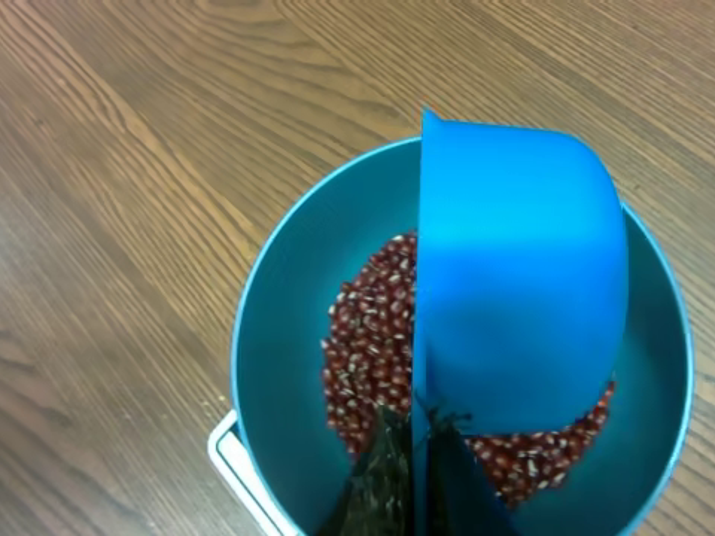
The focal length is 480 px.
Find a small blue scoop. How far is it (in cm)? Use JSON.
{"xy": [523, 238], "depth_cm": 9.9}
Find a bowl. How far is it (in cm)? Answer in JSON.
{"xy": [358, 207], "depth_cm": 21.9}
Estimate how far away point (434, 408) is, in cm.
9.9
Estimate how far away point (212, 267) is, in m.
0.310
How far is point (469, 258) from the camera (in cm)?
9.6
